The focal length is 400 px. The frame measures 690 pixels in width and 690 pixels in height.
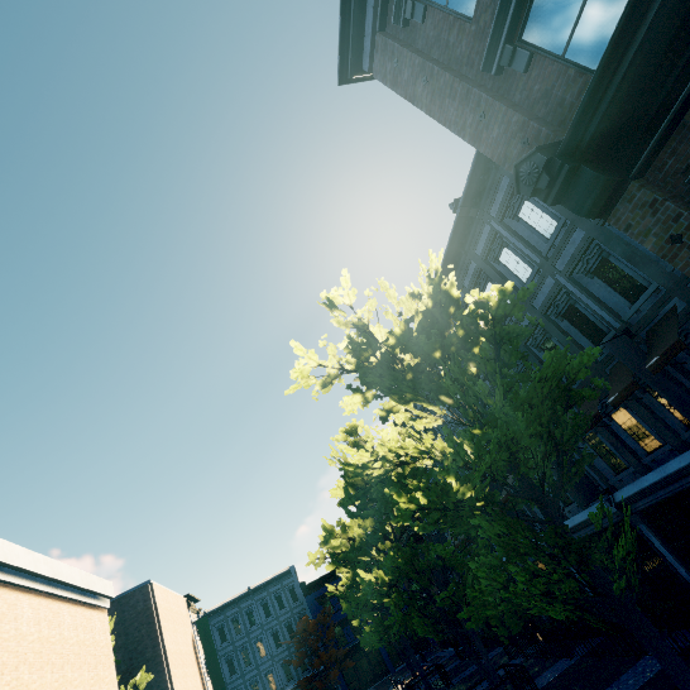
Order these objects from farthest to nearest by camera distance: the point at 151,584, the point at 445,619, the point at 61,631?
the point at 151,584, the point at 445,619, the point at 61,631

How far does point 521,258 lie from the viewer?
13.8 meters

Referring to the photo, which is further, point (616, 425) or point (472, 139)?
point (616, 425)

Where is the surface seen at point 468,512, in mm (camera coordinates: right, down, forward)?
(2505, 3440, 8311)

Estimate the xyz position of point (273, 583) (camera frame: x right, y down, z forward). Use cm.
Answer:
(-817, 2709, 4515)

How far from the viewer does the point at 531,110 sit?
7112mm

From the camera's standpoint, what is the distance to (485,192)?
1387 cm

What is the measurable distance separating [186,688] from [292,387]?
2320 cm

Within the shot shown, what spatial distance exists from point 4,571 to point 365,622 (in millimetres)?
29794

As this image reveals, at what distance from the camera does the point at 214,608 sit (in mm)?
42991

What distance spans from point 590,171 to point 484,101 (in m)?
2.63

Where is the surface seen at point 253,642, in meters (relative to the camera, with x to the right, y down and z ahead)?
(-9.72, 31.43, 41.76)

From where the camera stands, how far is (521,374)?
8.02 m

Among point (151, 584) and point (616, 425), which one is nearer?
point (616, 425)

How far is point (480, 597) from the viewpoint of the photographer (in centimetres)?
800

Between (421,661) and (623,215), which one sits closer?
(623,215)

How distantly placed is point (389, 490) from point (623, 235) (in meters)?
8.80

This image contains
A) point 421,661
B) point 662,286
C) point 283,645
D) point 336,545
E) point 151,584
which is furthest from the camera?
point 283,645

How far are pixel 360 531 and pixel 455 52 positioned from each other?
16.0 metres

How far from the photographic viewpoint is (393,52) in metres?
9.31

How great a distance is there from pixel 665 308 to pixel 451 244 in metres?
7.23

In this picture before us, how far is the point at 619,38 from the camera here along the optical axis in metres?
5.18

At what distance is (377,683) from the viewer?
42.9 metres
